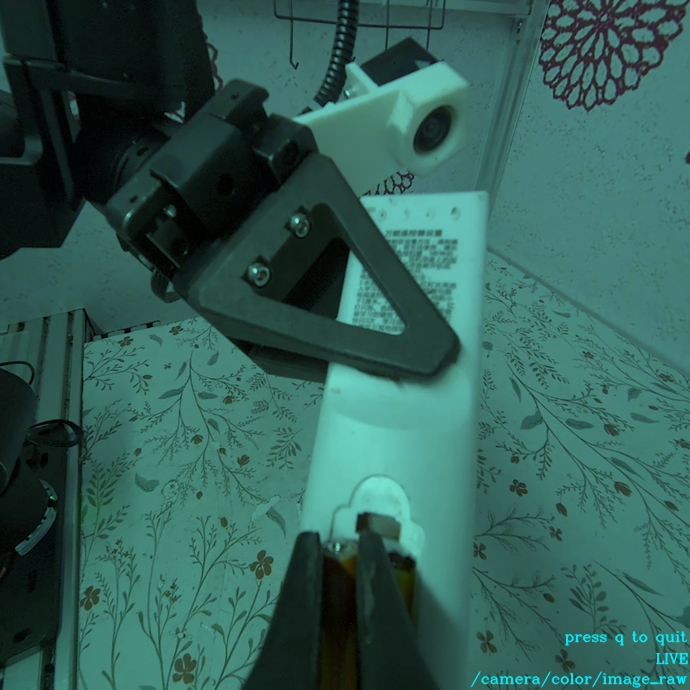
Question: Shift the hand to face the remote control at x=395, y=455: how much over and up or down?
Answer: Right by 0.7 inches / up by 0.4 inches

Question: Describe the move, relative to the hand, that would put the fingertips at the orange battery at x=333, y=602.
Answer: Left by 0.0 inches / down by 0.0 inches / back by 0.4 inches

